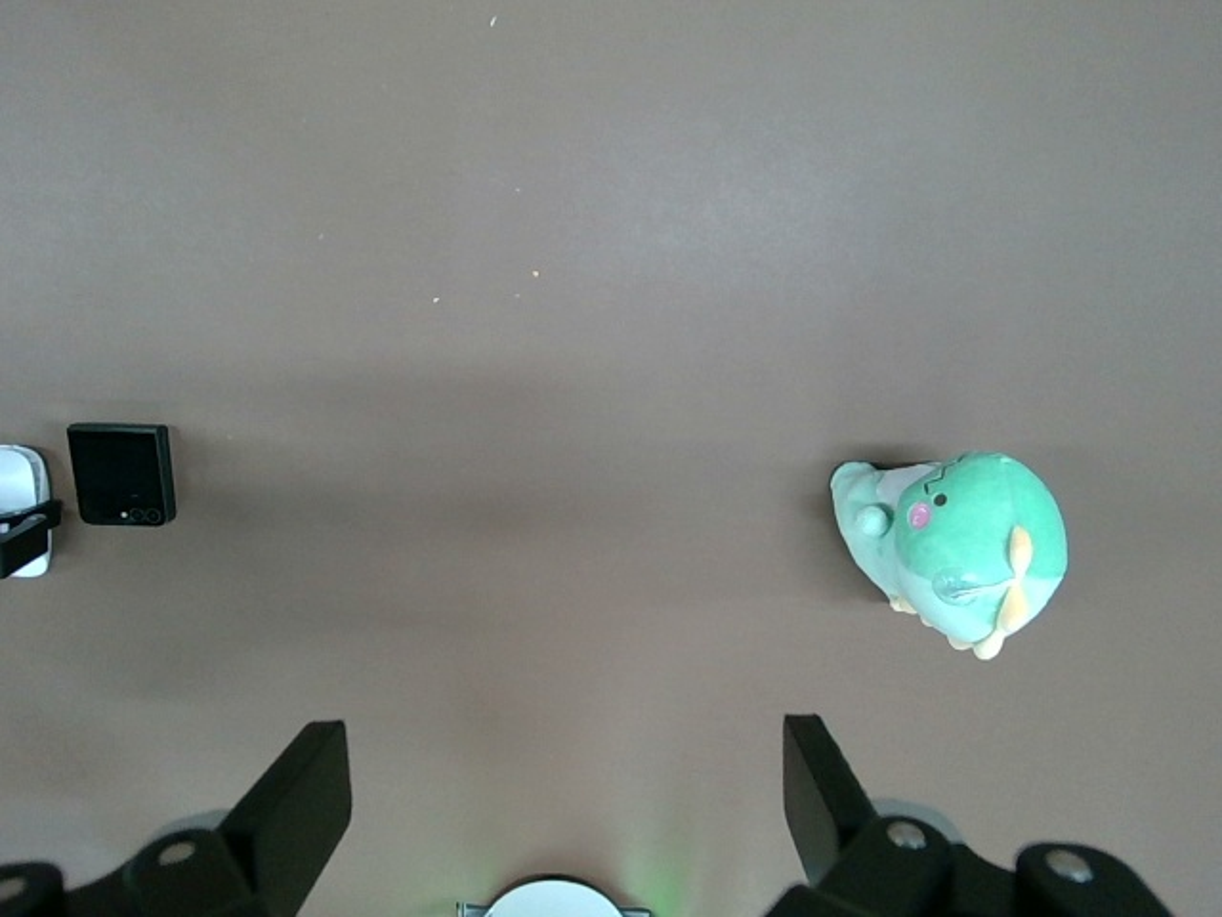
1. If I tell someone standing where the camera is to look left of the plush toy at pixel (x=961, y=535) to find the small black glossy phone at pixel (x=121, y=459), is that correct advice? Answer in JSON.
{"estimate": "yes"}
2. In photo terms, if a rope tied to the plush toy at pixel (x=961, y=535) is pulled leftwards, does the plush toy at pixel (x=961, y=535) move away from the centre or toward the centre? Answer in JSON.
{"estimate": "toward the centre"}
